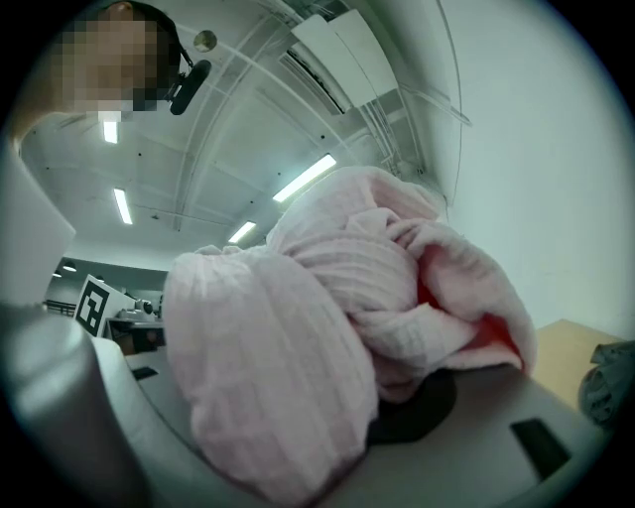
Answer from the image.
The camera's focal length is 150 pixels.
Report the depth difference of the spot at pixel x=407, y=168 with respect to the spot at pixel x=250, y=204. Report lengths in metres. Around -1.02m
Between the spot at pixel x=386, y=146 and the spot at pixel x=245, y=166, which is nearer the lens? The spot at pixel x=386, y=146
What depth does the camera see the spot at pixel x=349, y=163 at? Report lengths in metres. Around 2.36m
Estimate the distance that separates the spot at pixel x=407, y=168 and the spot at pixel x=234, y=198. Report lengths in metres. Around 3.67m
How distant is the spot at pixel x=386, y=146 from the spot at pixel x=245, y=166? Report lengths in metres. Around 2.41m
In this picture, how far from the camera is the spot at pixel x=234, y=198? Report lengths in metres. Around 3.05m
